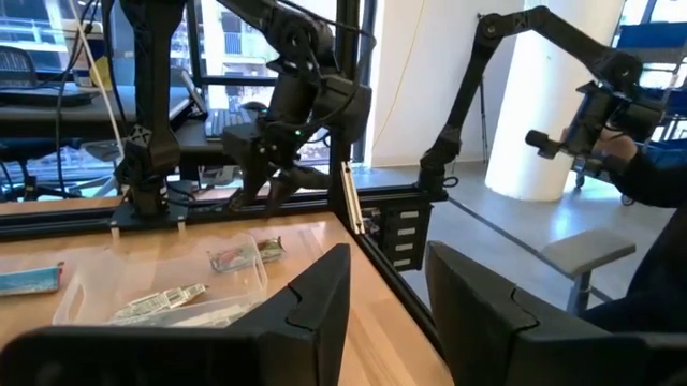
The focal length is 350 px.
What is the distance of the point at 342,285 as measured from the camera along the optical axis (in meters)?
0.080

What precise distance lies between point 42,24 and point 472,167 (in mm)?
4016

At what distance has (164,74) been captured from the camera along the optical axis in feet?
1.779

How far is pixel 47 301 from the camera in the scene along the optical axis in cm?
44.8

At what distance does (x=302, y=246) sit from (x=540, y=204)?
3.066 m

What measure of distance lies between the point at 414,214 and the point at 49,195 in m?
2.448

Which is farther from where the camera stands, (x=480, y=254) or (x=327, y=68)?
(x=480, y=254)

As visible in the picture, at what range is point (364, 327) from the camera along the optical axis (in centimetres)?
44.5

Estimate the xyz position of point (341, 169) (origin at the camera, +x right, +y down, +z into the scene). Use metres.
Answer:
(-0.010, -0.054, 0.716)

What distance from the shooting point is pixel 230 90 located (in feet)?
9.376

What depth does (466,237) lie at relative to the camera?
2437 millimetres

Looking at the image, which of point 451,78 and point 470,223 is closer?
point 470,223

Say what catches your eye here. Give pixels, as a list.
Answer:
- person (646, 164)

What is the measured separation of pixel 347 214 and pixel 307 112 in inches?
11.58

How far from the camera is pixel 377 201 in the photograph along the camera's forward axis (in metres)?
0.786

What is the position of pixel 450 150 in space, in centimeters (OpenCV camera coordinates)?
(23.8, -10.5, 79.9)

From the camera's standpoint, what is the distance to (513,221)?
2.713m

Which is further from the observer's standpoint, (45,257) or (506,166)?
(506,166)
